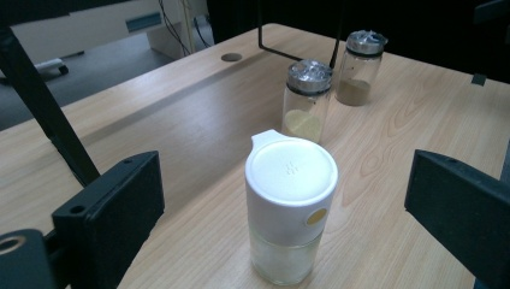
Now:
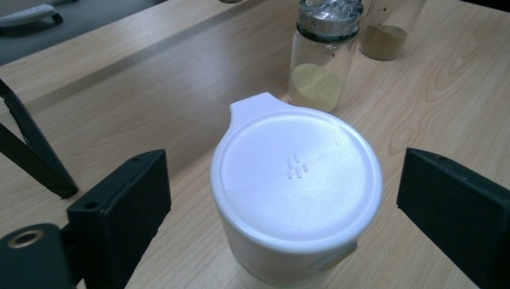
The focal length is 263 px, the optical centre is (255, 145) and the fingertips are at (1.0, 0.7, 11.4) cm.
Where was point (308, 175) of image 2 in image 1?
[298, 172]
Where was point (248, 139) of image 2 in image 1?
[264, 154]
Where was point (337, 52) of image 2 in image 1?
[317, 101]
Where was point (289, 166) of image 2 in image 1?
[287, 168]
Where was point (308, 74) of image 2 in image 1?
[296, 117]
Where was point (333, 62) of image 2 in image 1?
[315, 108]
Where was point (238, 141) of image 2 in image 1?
[259, 155]
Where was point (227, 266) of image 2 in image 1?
[242, 261]
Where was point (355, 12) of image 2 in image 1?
[326, 75]
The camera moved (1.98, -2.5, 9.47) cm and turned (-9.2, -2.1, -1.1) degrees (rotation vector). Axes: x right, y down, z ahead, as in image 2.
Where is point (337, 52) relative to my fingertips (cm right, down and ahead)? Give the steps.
Match in image 1: (317, 101)
Lens distortion: small
Corrected for the turn = (317, 101) rotated by (9.2, 2.1, 1.1) degrees = (331, 57)
Disparity in x = 331 - 337 = -6 px, too small to triangulate
Depth by eye ~ 30.4 cm
Right of the camera = (x - centre x) * depth / focal length = (337 - 255) * 30.4 / 263 = 9.5 cm
Down from the camera = (y - centre y) * depth / focal length = (52 - 145) * 30.4 / 263 = -10.7 cm
Offset = (right, down, depth) - fingertips = (9.5, -10.7, 30.4) - (1.0, 0.7, 11.4) = (8.5, -11.4, 19.0) cm
Between the fingers? no
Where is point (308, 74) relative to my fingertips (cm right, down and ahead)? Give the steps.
Match in image 1: (296, 117)
Lens distortion: small
Corrected for the turn = (296, 117) rotated by (9.2, 2.1, 1.1) degrees = (308, 74)
Disparity in x = 308 - 308 = 0 px, too small to triangulate
Depth by eye ~ 32.9 cm
Right of the camera = (x - centre x) * depth / focal length = (308 - 255) * 32.9 / 263 = 6.6 cm
Down from the camera = (y - centre y) * depth / focal length = (74 - 145) * 32.9 / 263 = -8.9 cm
Offset = (right, down, depth) - fingertips = (6.6, -8.9, 32.9) - (1.0, 0.7, 11.4) = (5.6, -9.6, 21.5) cm
Between the fingers? no
